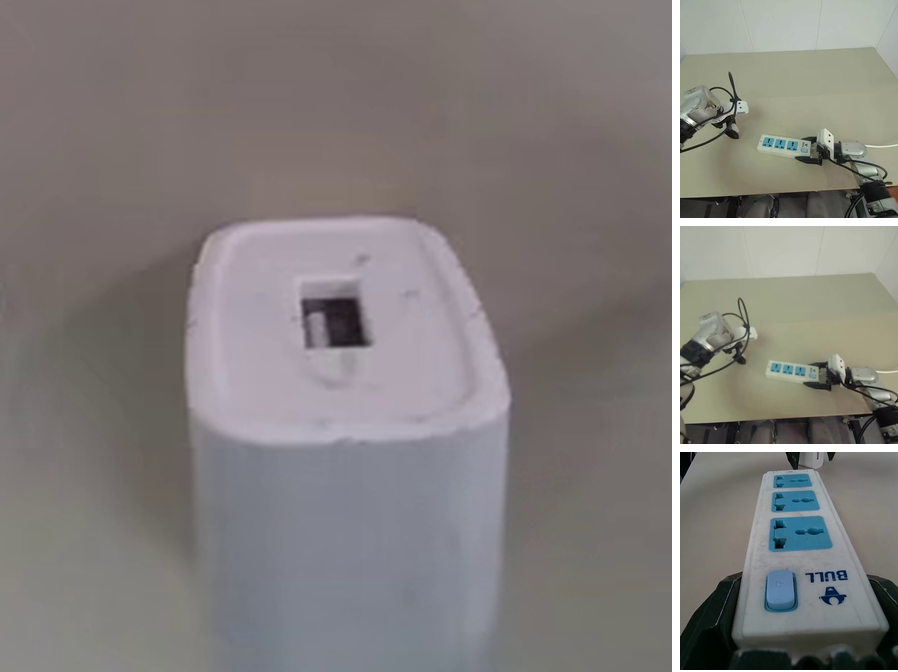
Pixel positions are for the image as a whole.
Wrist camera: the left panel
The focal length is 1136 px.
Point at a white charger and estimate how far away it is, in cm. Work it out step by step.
Position in the image: (345, 475)
Edges: (201, 570), (502, 549)
Size in pixels = sqrt((502 - 201)^2 + (570 - 549)^2) = 302 px
Physical size: about 2.3 cm
Depth = focal length * physical size / size in pixels = 1136 * 2.3 / 302 = 8.7 cm
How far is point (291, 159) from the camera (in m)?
0.103
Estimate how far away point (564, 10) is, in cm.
9.7
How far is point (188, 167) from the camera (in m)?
0.103
